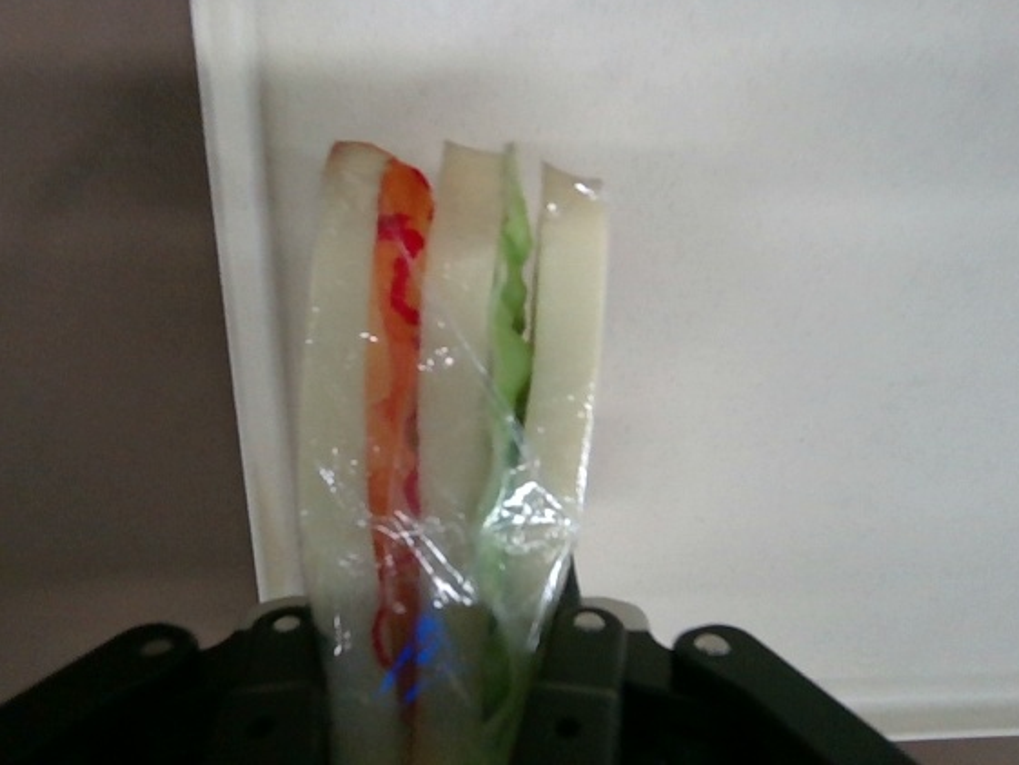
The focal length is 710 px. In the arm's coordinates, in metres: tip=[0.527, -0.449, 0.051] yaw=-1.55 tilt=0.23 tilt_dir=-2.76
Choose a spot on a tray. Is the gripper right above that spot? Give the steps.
Tray: pixel (821, 93)
Going straight down, the gripper lands at: (457, 454)
Error right in the picture ≈ 0.094 m
Error up in the picture ≈ 0.100 m
Picture right, in the arm's axes = (cos(yaw), sin(yaw)) = (cos(-1.55), sin(-1.55)) = (0.021, -1.000)
Picture up, in the arm's axes = (-sin(yaw), cos(yaw)) = (1.000, 0.021)
Move = error right × picture right + error up × picture up = 0.094 × (0.021, -1.000) + 0.100 × (1.000, 0.021) = (0.102, -0.092) m
Goal = tip + move = (0.527, -0.449) + (0.102, -0.092) = (0.629, -0.541) m
Length of the move = √(0.102² + (-0.092)²) = 0.137 m
Lined up (within 0.02 m)? 0.137 ≥ 0.02, so no
